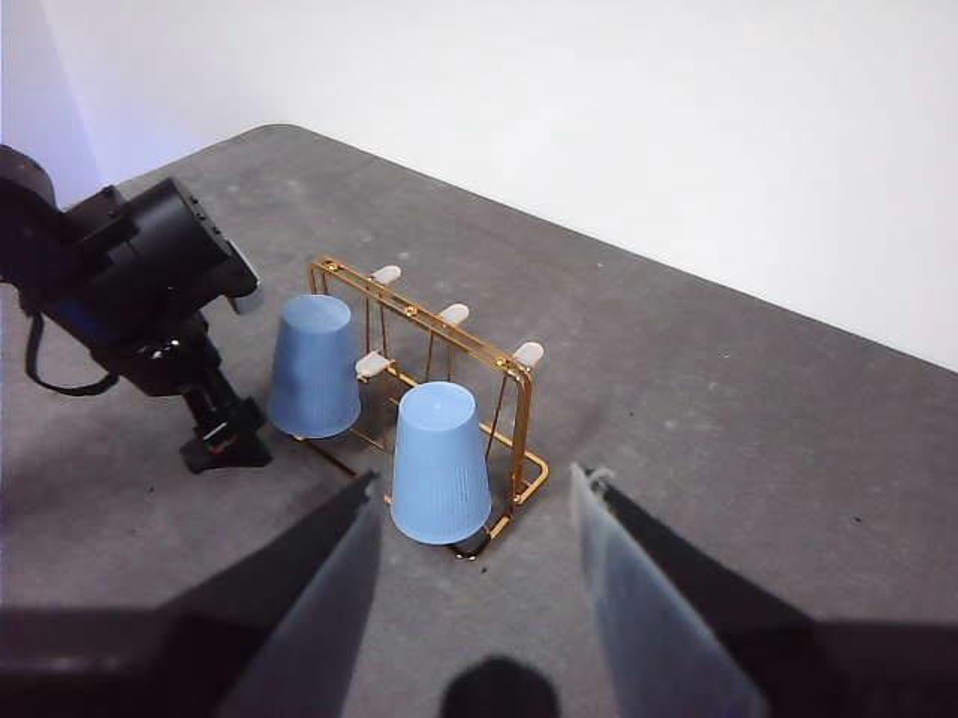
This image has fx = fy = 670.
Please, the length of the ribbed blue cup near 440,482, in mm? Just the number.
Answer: 123
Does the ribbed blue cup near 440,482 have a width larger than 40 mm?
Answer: Yes.
